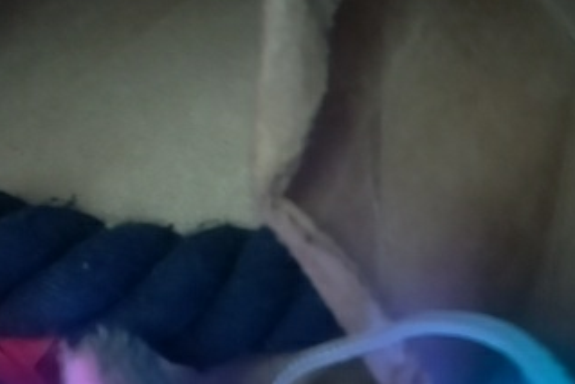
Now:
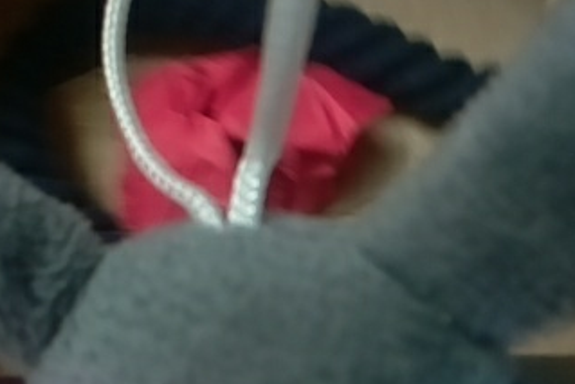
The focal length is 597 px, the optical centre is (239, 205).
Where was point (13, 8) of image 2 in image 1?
out of view
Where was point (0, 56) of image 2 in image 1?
out of view
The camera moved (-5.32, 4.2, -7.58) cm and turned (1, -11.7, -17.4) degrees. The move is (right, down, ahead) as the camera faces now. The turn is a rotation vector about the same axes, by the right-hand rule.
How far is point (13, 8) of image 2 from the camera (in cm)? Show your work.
Match in image 1: out of view, so can't triangulate
Depth ≈ 16.3 cm
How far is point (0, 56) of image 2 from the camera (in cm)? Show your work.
Match in image 1: out of view, so can't triangulate
Depth ≈ 16.3 cm
